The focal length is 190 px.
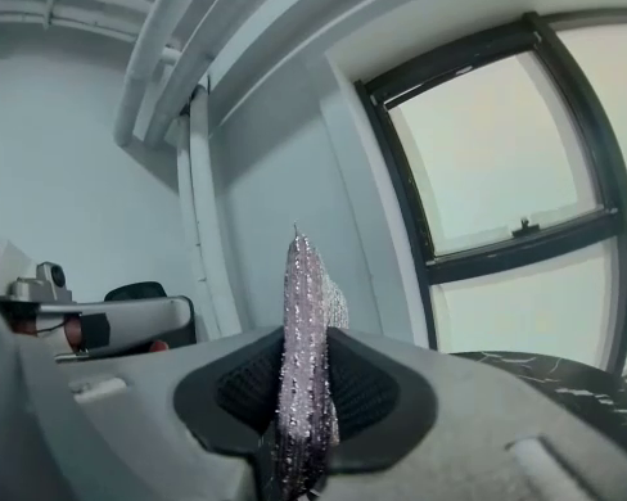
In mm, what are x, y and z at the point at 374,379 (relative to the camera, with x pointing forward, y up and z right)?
(67, -50, 23)

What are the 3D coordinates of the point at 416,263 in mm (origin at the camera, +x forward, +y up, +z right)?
(714, -59, 406)

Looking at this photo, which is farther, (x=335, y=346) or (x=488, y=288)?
(x=488, y=288)

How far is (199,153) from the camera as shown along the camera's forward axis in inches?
27.56

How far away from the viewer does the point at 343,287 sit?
0.647 m

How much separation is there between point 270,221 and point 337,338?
752mm

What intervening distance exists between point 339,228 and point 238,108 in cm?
86.1

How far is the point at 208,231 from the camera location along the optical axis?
713 millimetres

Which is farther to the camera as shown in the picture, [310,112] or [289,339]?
[310,112]

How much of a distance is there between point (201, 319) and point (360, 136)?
1.035m

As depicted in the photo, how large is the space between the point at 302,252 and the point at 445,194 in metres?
0.826

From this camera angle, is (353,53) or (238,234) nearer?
(353,53)

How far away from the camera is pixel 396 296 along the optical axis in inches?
20.71

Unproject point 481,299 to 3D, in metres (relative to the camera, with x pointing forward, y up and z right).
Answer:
(0.650, -0.221, 0.686)

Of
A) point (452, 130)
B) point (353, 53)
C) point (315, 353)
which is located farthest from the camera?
point (452, 130)

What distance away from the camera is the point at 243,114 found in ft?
2.674

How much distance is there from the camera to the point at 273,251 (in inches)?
32.16

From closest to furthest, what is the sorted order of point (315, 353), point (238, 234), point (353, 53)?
point (315, 353) < point (353, 53) < point (238, 234)

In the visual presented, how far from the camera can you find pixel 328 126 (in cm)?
55.7

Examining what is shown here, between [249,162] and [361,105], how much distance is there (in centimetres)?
56.7

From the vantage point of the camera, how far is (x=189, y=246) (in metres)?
0.782

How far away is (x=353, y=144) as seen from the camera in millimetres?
521

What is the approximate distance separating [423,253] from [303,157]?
59.5 centimetres
